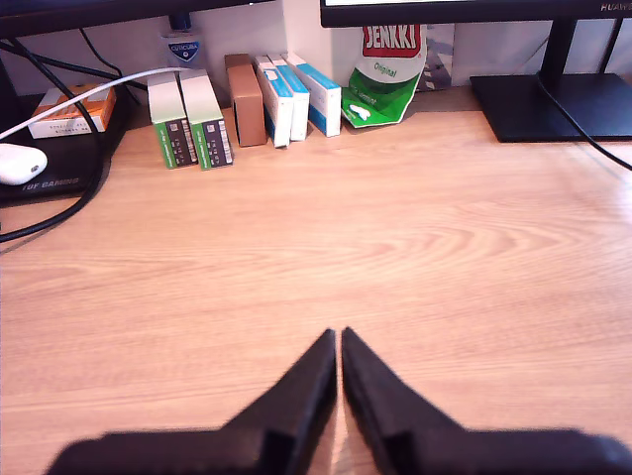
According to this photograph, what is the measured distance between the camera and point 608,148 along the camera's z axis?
0.44 meters

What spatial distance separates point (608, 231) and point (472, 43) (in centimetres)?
33.8

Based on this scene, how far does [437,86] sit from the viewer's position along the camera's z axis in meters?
0.59

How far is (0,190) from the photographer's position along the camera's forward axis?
408mm

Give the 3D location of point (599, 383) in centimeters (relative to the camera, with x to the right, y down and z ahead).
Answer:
(15.3, 7.9, 23.7)

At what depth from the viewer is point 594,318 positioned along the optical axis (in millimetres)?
273

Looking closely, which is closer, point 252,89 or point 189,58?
point 252,89

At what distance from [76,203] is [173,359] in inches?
8.19

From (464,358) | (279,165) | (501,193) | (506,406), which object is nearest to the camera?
(506,406)

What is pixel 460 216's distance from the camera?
0.37 metres

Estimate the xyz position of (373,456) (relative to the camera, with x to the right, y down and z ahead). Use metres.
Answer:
(0.011, 0.041, 0.083)

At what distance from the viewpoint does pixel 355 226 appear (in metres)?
0.36

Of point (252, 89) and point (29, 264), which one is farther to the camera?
point (252, 89)

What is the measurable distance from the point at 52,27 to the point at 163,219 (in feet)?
0.67

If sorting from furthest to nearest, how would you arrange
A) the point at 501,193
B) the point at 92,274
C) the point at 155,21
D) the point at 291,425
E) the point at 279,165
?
the point at 155,21 → the point at 279,165 → the point at 501,193 → the point at 92,274 → the point at 291,425

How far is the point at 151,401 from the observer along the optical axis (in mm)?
246

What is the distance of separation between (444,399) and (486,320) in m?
0.07

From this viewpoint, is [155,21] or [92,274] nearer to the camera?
[92,274]

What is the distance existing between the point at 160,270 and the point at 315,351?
24.7cm

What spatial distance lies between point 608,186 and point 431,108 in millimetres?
224

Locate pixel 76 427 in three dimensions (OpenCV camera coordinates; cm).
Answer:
(-12.4, 9.9, 23.6)

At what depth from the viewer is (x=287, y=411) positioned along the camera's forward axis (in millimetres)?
85

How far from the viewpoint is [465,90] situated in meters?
0.58
